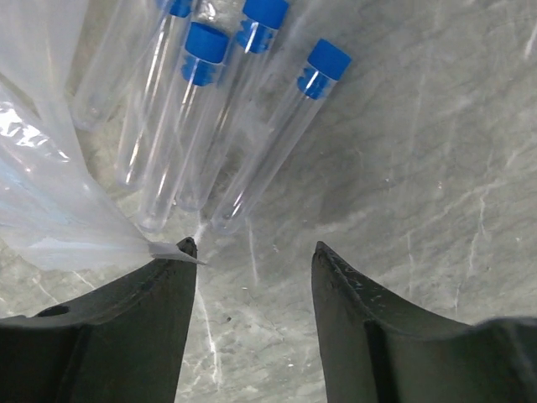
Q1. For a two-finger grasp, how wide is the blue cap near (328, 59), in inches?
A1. The blue cap near (328, 59): about 0.5 in.

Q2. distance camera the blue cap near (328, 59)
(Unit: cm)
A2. Maybe 11.5 cm.

